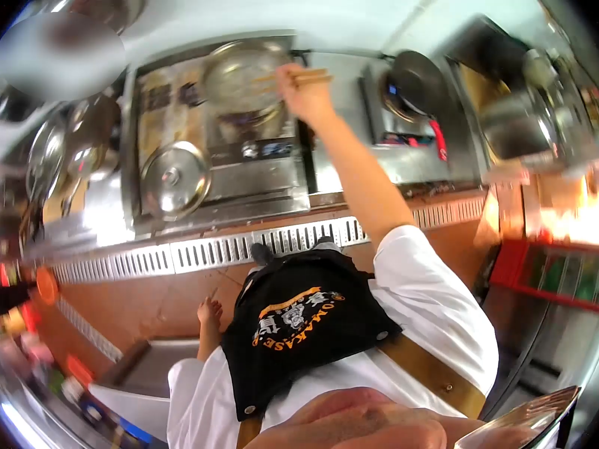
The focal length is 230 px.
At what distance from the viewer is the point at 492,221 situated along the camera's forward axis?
1742 mm

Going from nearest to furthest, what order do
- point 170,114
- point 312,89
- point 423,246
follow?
point 423,246 < point 312,89 < point 170,114

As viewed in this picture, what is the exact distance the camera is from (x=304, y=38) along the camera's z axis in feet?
2.875

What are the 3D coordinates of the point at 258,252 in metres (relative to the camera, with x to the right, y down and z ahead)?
(-0.262, 0.180, 1.458)

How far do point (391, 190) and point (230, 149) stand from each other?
63.8 centimetres

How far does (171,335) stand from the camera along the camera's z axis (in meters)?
1.340

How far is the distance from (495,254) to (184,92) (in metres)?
2.755

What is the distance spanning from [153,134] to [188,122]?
158 mm

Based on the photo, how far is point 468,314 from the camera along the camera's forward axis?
0.595ft

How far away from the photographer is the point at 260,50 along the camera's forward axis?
55.9cm

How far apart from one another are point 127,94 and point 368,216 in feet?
3.101

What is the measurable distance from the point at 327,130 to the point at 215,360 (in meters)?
0.424

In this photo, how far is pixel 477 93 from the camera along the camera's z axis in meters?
0.752

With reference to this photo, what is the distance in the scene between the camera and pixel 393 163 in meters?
0.950

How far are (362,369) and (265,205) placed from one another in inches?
32.57

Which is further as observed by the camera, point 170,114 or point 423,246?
point 170,114

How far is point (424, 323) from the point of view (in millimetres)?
203

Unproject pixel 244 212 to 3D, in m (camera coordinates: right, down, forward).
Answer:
(-0.234, -0.053, 0.956)

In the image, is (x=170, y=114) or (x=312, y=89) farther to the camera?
(x=170, y=114)

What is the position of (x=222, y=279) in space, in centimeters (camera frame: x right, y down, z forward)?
(-48.4, 34.4, 136.3)

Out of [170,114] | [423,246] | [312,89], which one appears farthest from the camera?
[170,114]

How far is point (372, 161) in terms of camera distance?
36.4 centimetres

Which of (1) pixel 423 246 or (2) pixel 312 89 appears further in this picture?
(2) pixel 312 89
